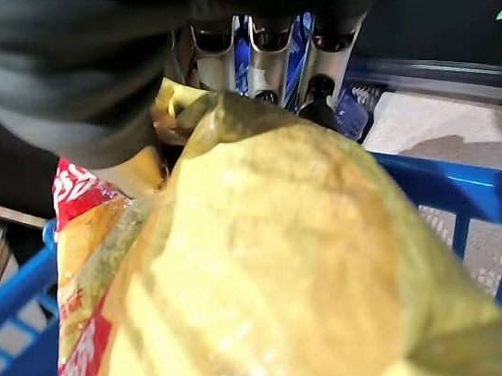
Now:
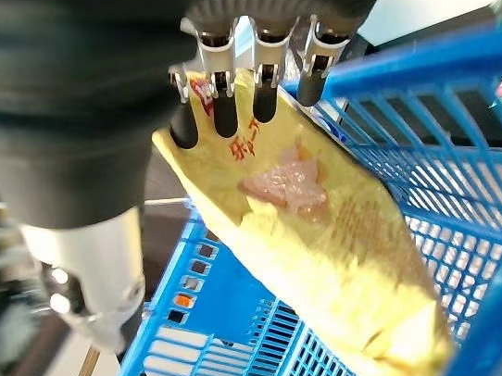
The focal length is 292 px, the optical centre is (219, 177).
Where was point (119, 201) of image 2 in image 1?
on the gripper
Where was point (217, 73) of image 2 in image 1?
moved
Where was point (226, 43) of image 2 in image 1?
moved
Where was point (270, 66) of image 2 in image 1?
moved
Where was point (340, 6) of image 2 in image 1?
on the gripper
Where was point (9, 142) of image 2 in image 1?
moved
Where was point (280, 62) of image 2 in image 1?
moved
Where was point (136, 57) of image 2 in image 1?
on the gripper
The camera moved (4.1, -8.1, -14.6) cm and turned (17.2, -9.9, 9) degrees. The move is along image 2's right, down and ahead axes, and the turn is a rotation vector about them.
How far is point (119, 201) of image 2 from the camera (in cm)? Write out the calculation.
Match in image 1: it moves with the camera, so can't triangulate
Estimated depth: about 6.6 cm
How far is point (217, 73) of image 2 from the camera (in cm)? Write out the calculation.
Match in image 1: it moved, so can't triangulate
Estimated depth: about 14.6 cm
